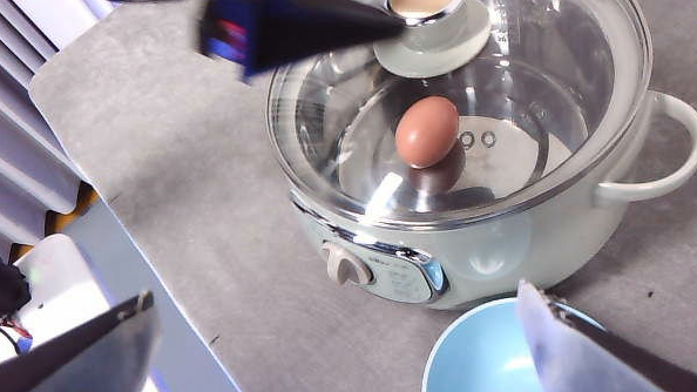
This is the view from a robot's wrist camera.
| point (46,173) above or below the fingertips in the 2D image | above |
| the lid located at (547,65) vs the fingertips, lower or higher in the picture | higher |
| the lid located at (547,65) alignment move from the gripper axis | 14.7cm right; 2.7cm up |
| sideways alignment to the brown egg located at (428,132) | 6.1cm right |
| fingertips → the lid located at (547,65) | 31.7cm |
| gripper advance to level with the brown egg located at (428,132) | 25.6cm |
